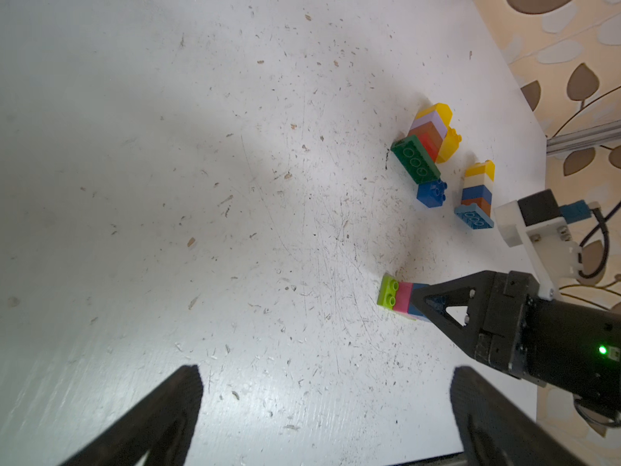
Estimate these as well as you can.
Operator: Which direction, left or right, would a camera pan that heads away from the yellow brick near <486, 167>?
Robot: Left.
Operator: Would nudging the camera rightward bring the small blue lego brick near <471, 212> closer to the middle of the view?
Robot: Yes.
Operator: Which thirds line would the small blue lego brick near <471, 212> have to cross the centre of the frame to reach: right or left?
Robot: Left.
